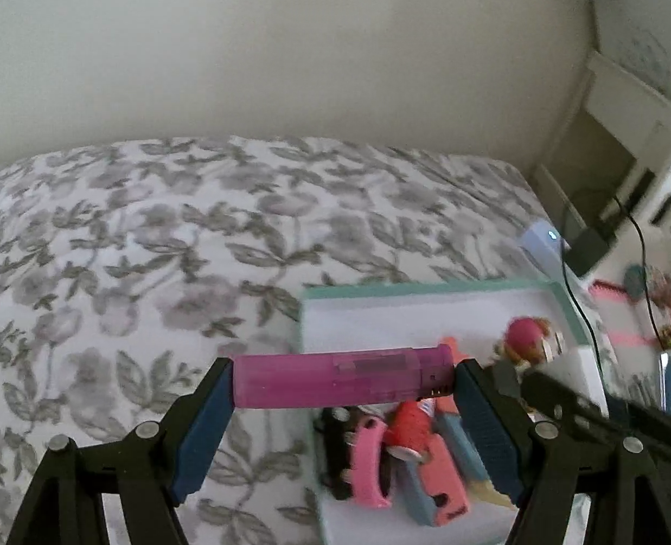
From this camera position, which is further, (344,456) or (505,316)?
(505,316)

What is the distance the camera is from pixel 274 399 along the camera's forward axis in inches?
4.22

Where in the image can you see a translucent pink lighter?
[340,376]

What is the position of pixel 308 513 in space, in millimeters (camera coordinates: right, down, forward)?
(-20, 172, 192)

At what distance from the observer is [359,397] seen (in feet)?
0.36

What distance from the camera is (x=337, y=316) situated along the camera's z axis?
0.963ft

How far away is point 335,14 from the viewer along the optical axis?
1.202 feet

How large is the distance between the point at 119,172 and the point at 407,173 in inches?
16.36

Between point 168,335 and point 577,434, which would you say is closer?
point 577,434

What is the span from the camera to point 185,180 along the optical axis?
1.273 feet

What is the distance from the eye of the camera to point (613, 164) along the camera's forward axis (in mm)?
410

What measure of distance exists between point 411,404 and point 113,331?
0.26m

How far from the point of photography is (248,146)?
1.468 feet

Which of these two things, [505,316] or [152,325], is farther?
[505,316]

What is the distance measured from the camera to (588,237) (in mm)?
308

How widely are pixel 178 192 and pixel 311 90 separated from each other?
251 millimetres

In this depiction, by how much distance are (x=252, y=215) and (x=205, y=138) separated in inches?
8.03

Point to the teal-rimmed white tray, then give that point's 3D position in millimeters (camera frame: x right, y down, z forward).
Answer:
(432, 290), at (90, 17, 301)

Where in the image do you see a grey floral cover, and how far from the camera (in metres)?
[128, 255], 0.307 metres

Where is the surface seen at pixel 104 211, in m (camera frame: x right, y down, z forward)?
(-0.289, -0.076, 0.340)
